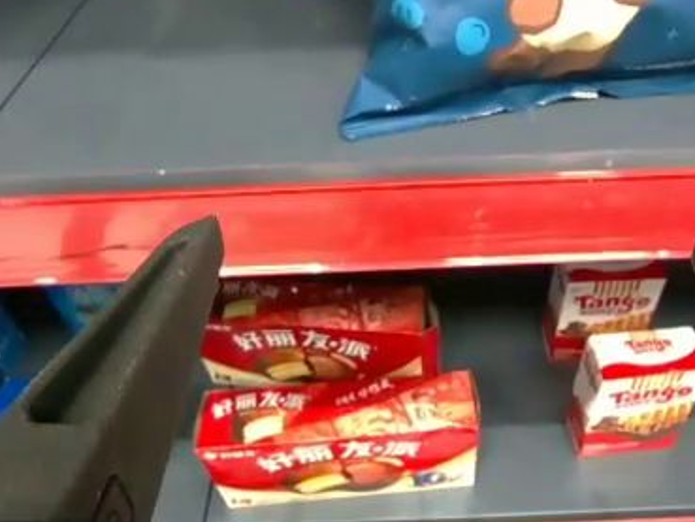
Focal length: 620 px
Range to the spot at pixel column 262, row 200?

Judging by eye, the spot at pixel column 262, row 200 is 0.28 m from the camera.

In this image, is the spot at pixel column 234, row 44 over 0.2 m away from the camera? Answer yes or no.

yes

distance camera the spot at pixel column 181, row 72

Measured from the camera, the spot at pixel column 181, row 72 is 0.35 m away.

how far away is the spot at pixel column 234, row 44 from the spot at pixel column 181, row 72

As the crow flies, the spot at pixel column 181, row 72 to the spot at pixel column 234, row 44 is 0.04 m.

